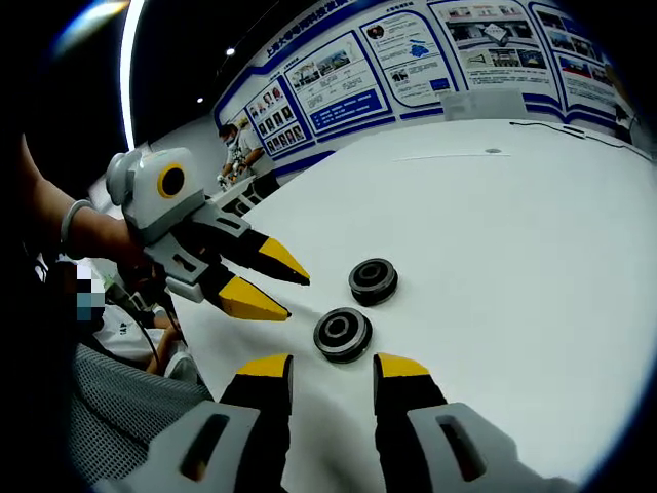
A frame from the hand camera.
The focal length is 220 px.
Q1. How much distance separates the camera from the spot at (x=218, y=397) (mm)? No need to be exact.
A1. 151

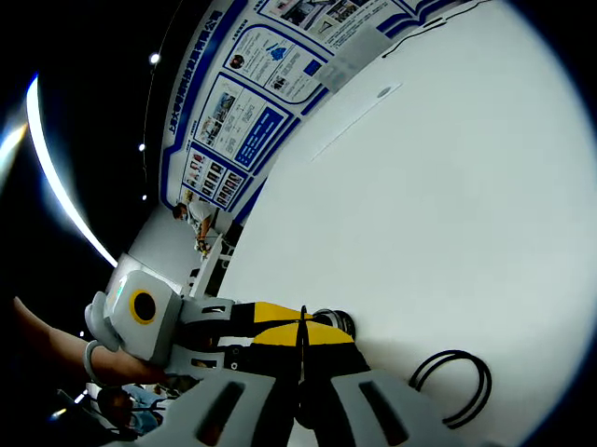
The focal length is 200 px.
Q2. How much distance separates the camera from the spot at (x=400, y=327) (mm)? No need to be exact.
A2. 102

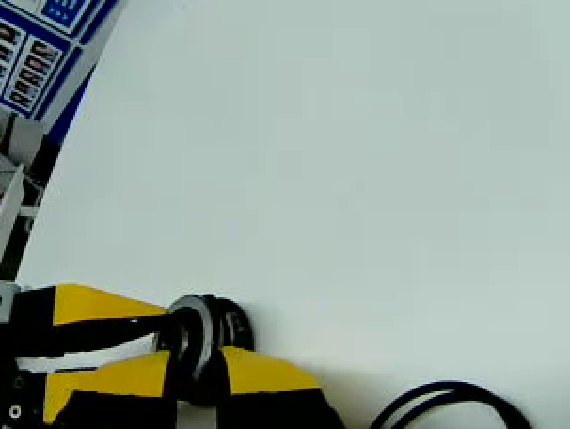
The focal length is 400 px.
Q3. How much distance separates the camera from the spot at (x=249, y=362) (mm)? No need to be exact.
A3. 103

